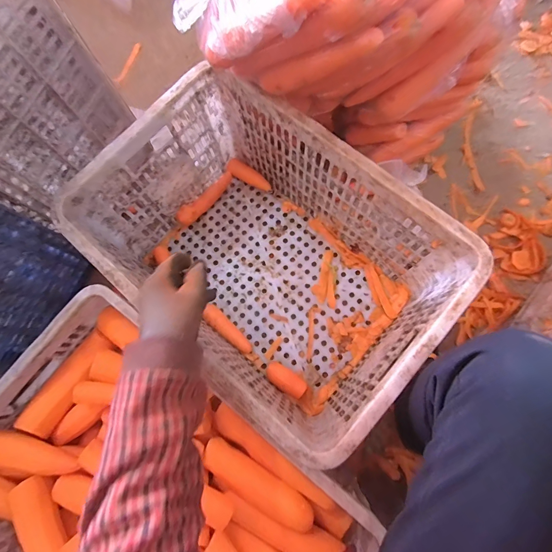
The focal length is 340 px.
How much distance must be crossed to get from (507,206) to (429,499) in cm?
66.8

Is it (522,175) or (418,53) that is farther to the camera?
(522,175)

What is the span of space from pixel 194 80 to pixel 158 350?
17.18 inches

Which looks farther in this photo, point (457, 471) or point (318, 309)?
point (318, 309)

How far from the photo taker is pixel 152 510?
0.256 m

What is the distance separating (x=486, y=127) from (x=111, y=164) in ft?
2.625

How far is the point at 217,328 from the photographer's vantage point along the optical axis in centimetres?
66.1

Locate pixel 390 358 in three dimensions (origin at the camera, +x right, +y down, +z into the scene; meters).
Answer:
(0.161, 0.116, 0.478)

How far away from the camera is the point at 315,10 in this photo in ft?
1.158

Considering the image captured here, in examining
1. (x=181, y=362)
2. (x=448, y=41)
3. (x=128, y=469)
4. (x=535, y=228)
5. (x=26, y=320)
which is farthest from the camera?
(x=535, y=228)

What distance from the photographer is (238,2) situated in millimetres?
390

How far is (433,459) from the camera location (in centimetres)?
30.9

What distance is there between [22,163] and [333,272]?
56.4 centimetres

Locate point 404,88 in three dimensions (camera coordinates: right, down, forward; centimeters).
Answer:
(18.6, -27.2, 49.2)

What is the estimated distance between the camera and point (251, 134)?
63.4 cm

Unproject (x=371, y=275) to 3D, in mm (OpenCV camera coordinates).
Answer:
(195, -1, 695)

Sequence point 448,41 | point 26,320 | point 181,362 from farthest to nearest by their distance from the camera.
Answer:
point 26,320, point 448,41, point 181,362

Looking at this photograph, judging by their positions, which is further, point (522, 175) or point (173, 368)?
point (522, 175)

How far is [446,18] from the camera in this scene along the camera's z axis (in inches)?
15.58

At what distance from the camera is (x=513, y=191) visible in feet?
2.414

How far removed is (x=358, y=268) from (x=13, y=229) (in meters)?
0.604

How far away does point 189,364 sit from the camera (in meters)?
0.324

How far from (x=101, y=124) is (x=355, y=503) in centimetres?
72.1
